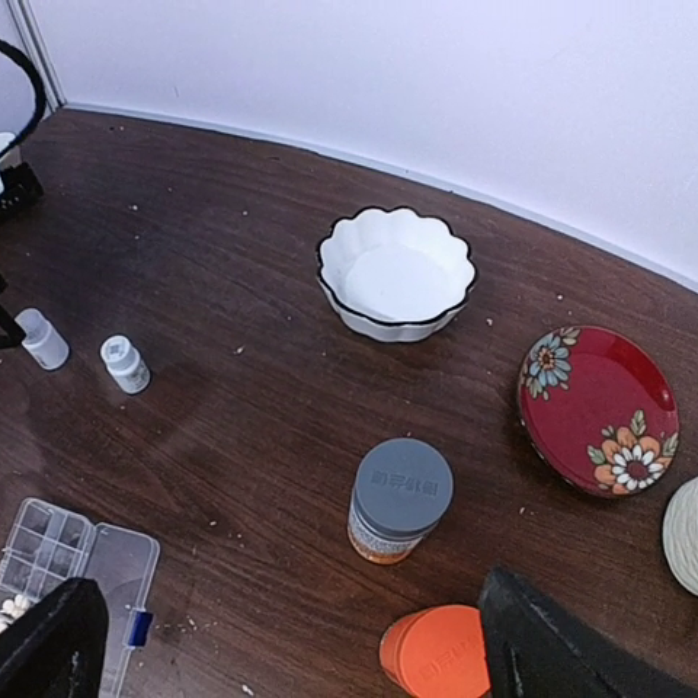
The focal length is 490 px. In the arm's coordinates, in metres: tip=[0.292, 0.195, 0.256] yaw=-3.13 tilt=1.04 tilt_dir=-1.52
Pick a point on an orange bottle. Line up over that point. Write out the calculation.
Orange bottle: pixel (434, 647)
Going straight down, the gripper lands at: (320, 641)
Error right in the image ≈ 0.056 m
Error up in the image ≈ -0.011 m
Image right, in the arm's axes = (cos(yaw), sin(yaw)) = (cos(-3.13), sin(-3.13)) = (-1.000, -0.012)
Image up, in the arm's axes = (-sin(yaw), cos(yaw)) = (0.012, -1.000)
Move = error right × image right + error up × image up = 0.056 × (-1.000, -0.012) + (-0.011) × (0.012, -1.000) = (-0.056, 0.010) m
Goal = tip + move = (0.292, 0.195) + (-0.056, 0.010) = (0.236, 0.205) m
Distance to move = √((-0.056)² + 0.010²) = 0.057 m
Lined up to begin with (within 0.02 m)? 0.057 ≥ 0.02, so no
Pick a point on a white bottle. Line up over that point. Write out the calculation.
White bottle: pixel (124, 362)
Going straight down, the gripper lands at: (320, 641)
Error right in the image ≈ -0.145 m
Error up in the image ≈ 0.202 m
Image right, in the arm's axes = (cos(yaw), sin(yaw)) = (cos(-3.13), sin(-3.13)) = (-1.000, -0.012)
Image up, in the arm's axes = (-sin(yaw), cos(yaw)) = (0.012, -1.000)
Move = error right × image right + error up × image up = -0.145 × (-1.000, -0.012) + 0.202 × (0.012, -1.000) = (0.147, -0.200) m
Goal = tip + move = (0.292, 0.195) + (0.147, -0.200) = (0.439, -0.005) m
Distance to move = √(0.147² + (-0.200)²) = 0.248 m
Lined up to begin with (within 0.02 m)? 0.248 ≥ 0.02, so no
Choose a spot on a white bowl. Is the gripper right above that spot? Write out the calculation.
White bowl: pixel (396, 275)
Going straight down, the gripper lands at: (320, 641)
Error right in the image ≈ 0.084 m
Error up in the image ≈ 0.302 m
Image right, in the arm's axes = (cos(yaw), sin(yaw)) = (cos(-3.13), sin(-3.13)) = (-1.000, -0.012)
Image up, in the arm's axes = (-sin(yaw), cos(yaw)) = (0.012, -1.000)
Move = error right × image right + error up × image up = 0.084 × (-1.000, -0.012) + 0.302 × (0.012, -1.000) = (-0.080, -0.303) m
Goal = tip + move = (0.292, 0.195) + (-0.080, -0.303) = (0.212, -0.108) m
Distance to move = √((-0.080)² + (-0.303)²) = 0.313 m
Lined up (within 0.02 m)? 0.313 ≥ 0.02, so no
